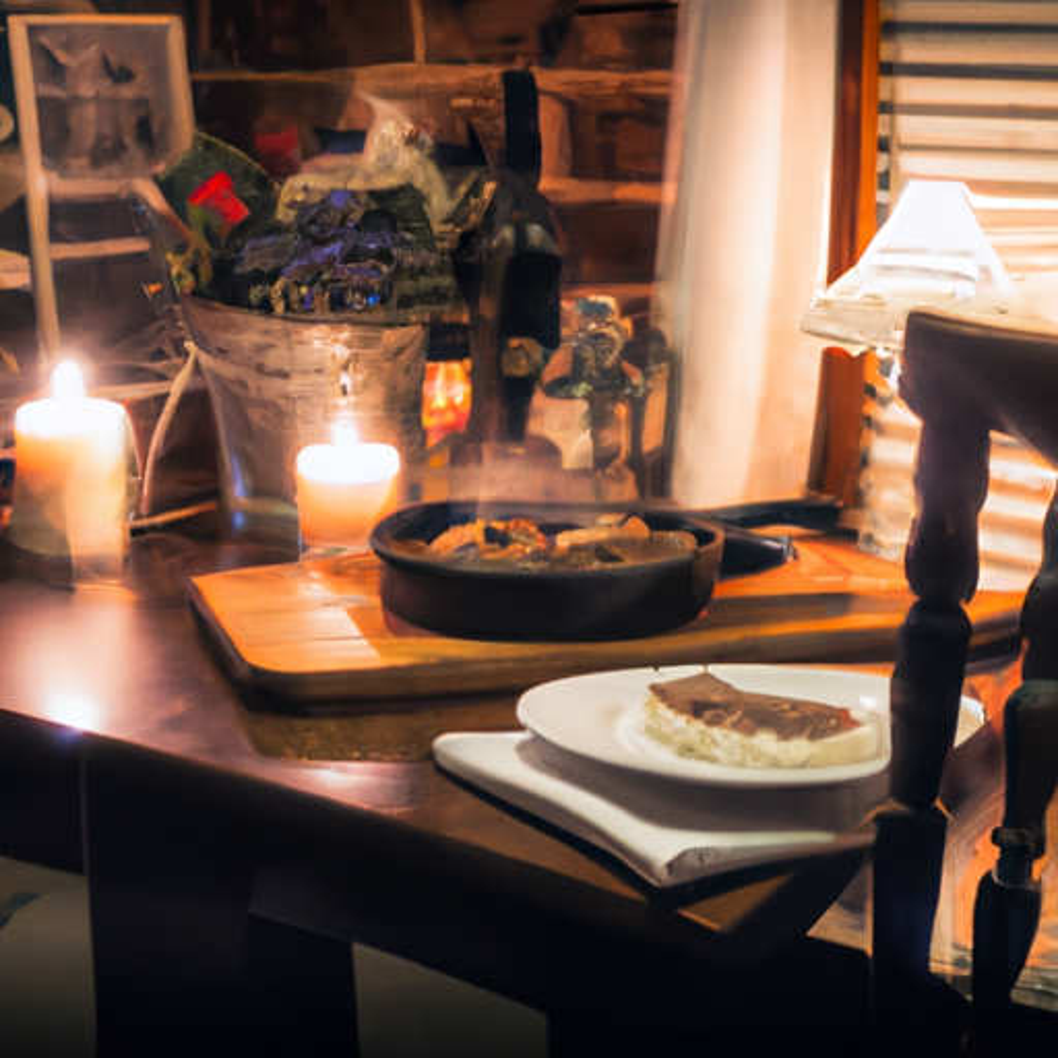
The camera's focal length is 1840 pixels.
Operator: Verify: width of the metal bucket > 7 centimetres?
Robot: yes
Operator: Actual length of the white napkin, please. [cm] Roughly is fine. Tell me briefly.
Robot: Somewhere around 22 centimetres.
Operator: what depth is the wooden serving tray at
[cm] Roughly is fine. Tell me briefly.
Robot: Depth: 105 centimetres.
